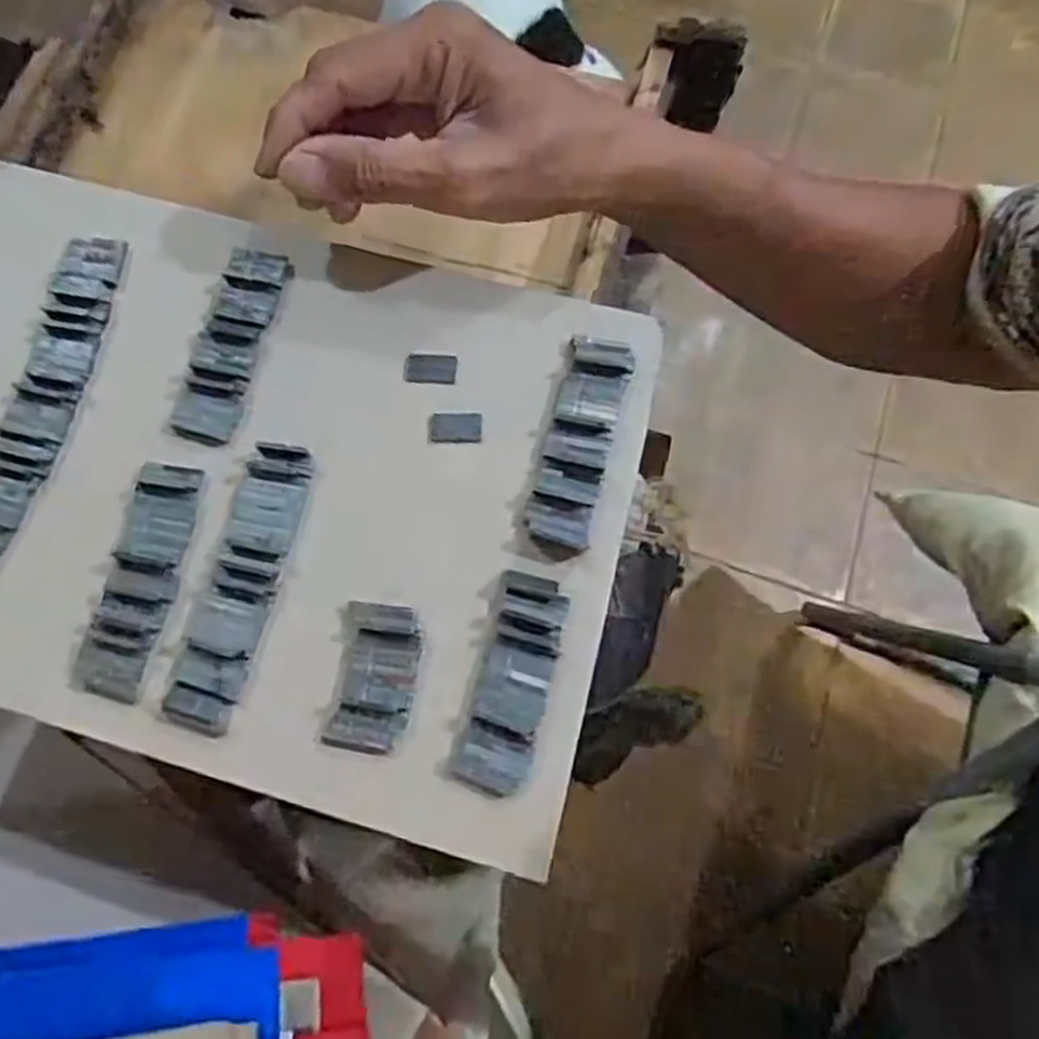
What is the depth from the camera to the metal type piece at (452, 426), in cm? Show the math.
Edges: (428, 428), (482, 428)
True span across the line of sight ≈ 2.1 cm
Apparent span = 482 − 428 = 54 px
Focal length ≈ 850 px
Distance from the camera = focal length × true span ÷ apparent span = 850 × 2.1 ÷ 54 = 33.1 cm
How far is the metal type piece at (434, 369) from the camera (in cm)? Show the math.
Edges: (404, 367), (457, 370)
True span across the line of sight ≈ 2.1 cm
Apparent span = √((457 − 404)² + (370 − 367)²) = 53 px
Distance from the camera = focal length × true span ÷ apparent span = 850 × 2.1 ÷ 53 = 33.7 cm
